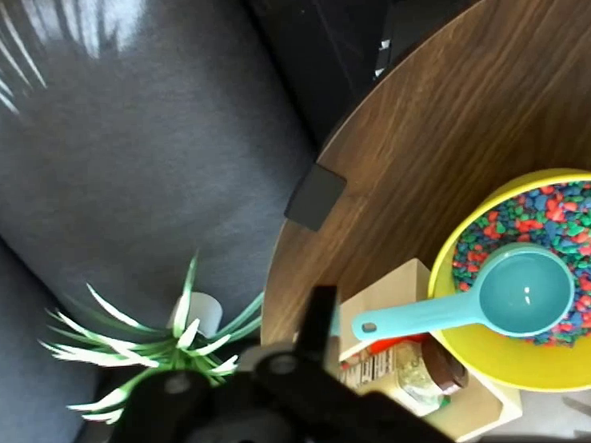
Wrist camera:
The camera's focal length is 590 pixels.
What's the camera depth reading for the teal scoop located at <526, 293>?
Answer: around 35.6 cm
